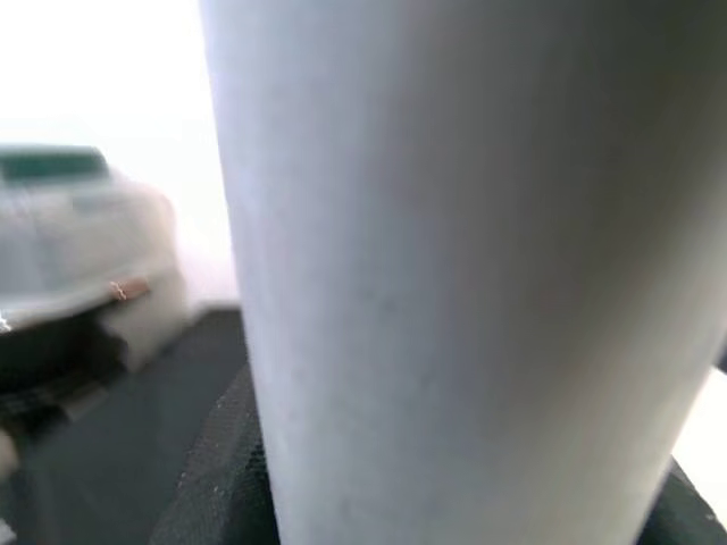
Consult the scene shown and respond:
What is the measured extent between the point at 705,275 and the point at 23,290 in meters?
0.58

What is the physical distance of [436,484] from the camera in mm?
56

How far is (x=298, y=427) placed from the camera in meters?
0.06

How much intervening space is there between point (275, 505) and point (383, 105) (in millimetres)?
59

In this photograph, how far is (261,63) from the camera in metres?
0.04

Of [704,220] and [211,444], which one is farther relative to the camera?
[211,444]

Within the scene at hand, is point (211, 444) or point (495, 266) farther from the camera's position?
point (211, 444)

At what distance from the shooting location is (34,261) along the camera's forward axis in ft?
1.53

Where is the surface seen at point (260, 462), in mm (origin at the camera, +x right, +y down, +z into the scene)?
(-15, 28, 66)

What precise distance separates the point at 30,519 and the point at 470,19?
0.41m

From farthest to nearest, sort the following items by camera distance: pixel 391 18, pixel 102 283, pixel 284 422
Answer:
1. pixel 102 283
2. pixel 284 422
3. pixel 391 18

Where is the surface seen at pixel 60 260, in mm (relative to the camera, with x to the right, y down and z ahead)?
(-326, -7, 491)

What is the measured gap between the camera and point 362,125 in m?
0.04

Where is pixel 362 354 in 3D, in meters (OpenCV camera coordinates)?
(0.000, 0.010, 0.051)

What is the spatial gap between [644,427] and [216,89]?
0.206ft

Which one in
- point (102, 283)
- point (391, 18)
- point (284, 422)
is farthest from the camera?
point (102, 283)

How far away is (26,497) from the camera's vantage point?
0.33m

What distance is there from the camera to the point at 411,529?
6.0 cm

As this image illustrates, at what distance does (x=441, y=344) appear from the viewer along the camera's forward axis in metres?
0.05

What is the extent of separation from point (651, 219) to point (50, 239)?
0.56 meters

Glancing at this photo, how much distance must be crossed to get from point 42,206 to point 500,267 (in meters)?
0.55

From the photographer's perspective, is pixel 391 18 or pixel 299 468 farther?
pixel 299 468

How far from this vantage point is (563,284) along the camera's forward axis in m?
0.04
